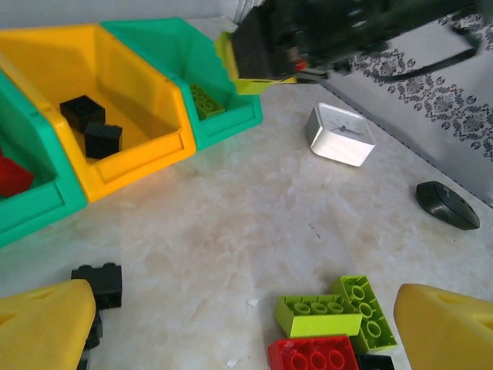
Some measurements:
pointing at the lime green lego at (303,316): required horizontal and vertical move
Round it. Answer in a sentence.
Move 5 centimeters to the right and 12 centimeters down to align with the lime green lego at (303,316).
Where's the red lego at (313,354) relative to the claw, left or right? Answer in a sentence.
For the red lego at (313,354), it's right.
Compute the distance along the gripper's forward axis from the finger tips to the lime green lego at (303,316). Round it. Tell me briefly.
Approximately 10 centimeters.
Please estimate how far the red lego at (313,354) lies ahead of the gripper tips along its pointing axis. Round it. Tell me briefly.
Estimated 8 centimeters.
